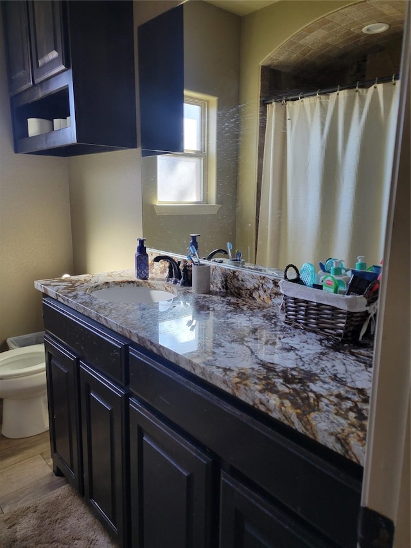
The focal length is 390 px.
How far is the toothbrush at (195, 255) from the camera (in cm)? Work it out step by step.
Edge pixels: (191, 245), (198, 265)
Real size parallel to the image plane ≈ 8.8 cm
Size in the image = sqrt((198 - 191)^2 + (265 - 245)^2) = 21 px
Depth = focal length * real size / size in the image = 390 * 8.8 / 21 = 163.4 cm
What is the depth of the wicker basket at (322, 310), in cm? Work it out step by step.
Edge pixels: (284, 304), (373, 322)
Real size parallel to the image plane ≈ 24.7 cm
Size in the image = sqrt((373 - 284)^2 + (322 - 304)^2) = 91 px
Depth = focal length * real size / size in the image = 390 * 24.7 / 91 = 105.9 cm
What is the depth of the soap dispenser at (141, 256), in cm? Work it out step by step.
Edge pixels: (141, 238), (142, 279)
Real size parallel to the image plane ≈ 19.7 cm
Size in the image = sqrt((142 - 141)^2 + (279 - 238)^2) = 41 px
Depth = focal length * real size / size in the image = 390 * 19.7 / 41 = 187.4 cm
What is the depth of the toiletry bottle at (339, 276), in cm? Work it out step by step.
Edge pixels: (333, 259), (345, 293)
Real size parallel to the image plane ≈ 10.3 cm
Size in the image = sqrt((345 - 333)^2 + (293 - 259)^2) = 36 px
Depth = focal length * real size / size in the image = 390 * 10.3 / 36 = 111.6 cm
